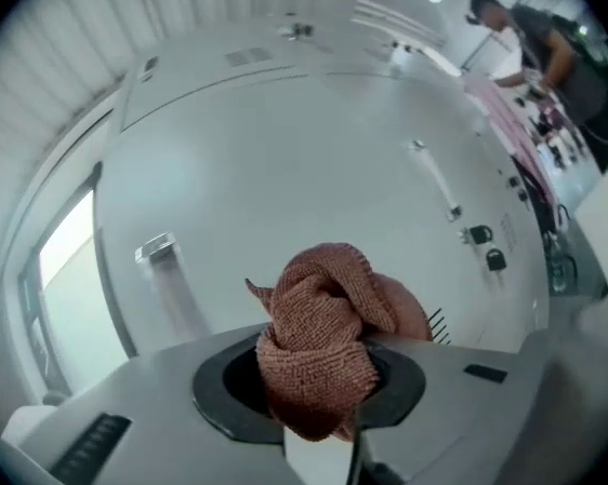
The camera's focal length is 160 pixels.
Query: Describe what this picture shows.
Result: A fisheye view shows a gripper holding a bunched reddish-brown cloth in front of a large pale panel with handles, with a person standing at the upper right.
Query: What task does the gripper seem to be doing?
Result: It seems to be wiping or cleaning a smooth, pale upright surface with a cloth.
Query: Distance of the spot at pixel (315, 317) from the lens?
Result: 2.7 inches
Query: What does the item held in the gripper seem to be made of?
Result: Textured woven fabric
